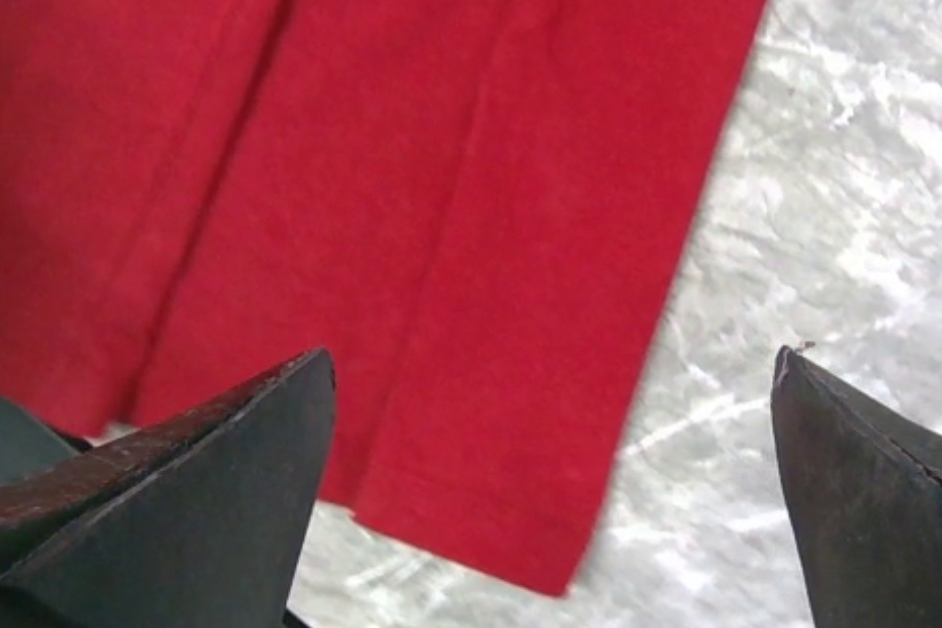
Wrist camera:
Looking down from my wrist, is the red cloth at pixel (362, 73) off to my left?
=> Yes
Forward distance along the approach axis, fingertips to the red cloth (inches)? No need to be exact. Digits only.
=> 6
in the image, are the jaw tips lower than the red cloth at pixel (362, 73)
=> Yes
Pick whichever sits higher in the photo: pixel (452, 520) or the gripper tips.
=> The gripper tips
